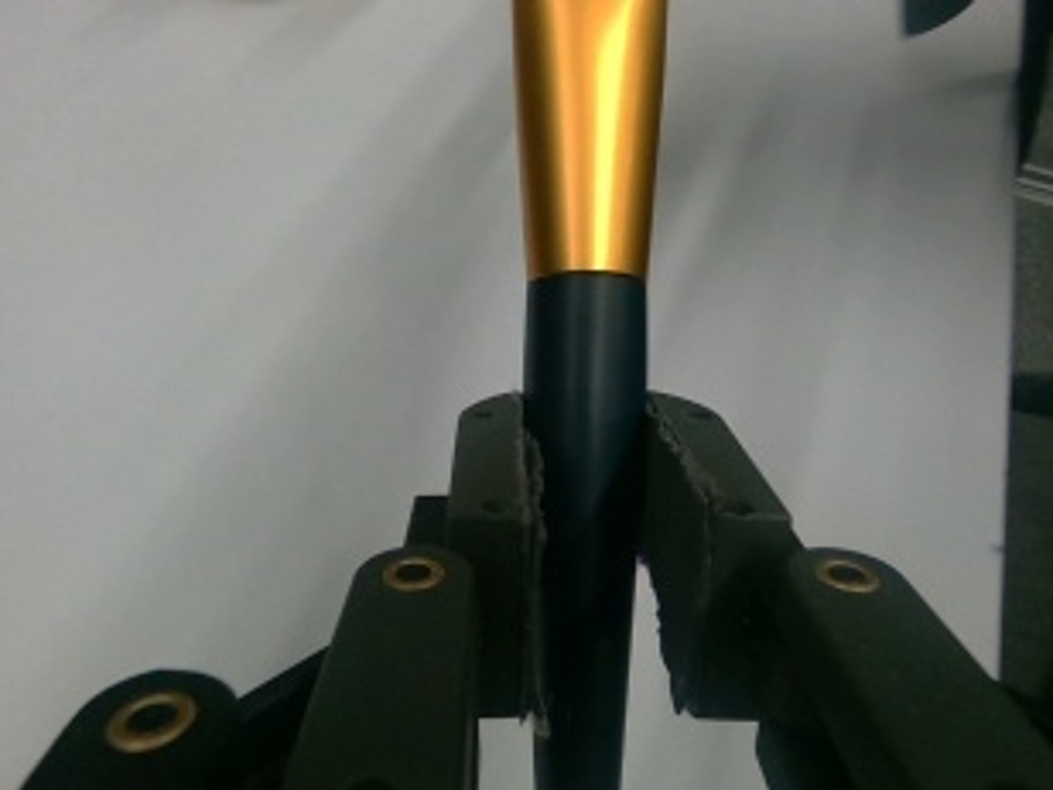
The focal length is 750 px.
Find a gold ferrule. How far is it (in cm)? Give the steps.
Pixel: (586, 138)
Edge pixels: (521, 138), (658, 138)
Size in pixels = 658 - 521 = 137 px
Physical size ~ 1.6 cm
Distance from the camera = focal length * physical size / size in pixels = 750 * 1.6 / 137 = 8.8 cm
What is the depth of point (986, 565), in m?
0.207
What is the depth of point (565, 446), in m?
0.087
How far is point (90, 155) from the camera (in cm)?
28.2
